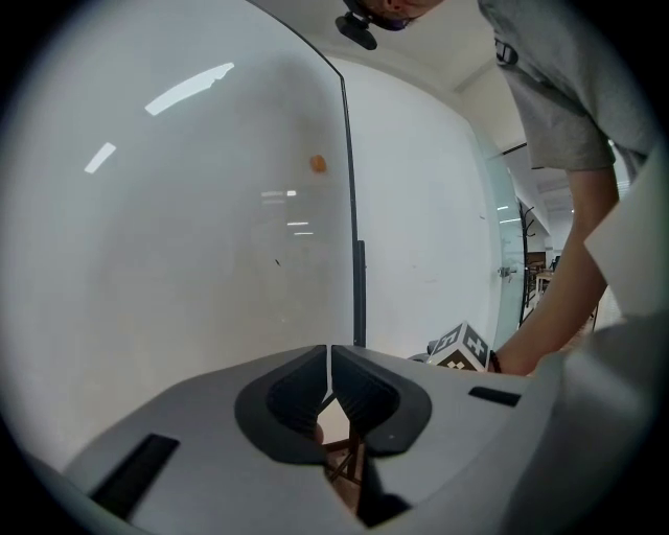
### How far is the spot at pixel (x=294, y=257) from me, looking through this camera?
207 mm

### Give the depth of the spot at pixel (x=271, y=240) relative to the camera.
178 mm

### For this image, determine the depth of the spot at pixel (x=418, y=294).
709 mm

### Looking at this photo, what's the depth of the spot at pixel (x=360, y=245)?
355 mm

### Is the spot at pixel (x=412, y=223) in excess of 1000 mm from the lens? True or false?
false

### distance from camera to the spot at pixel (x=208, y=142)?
108 mm

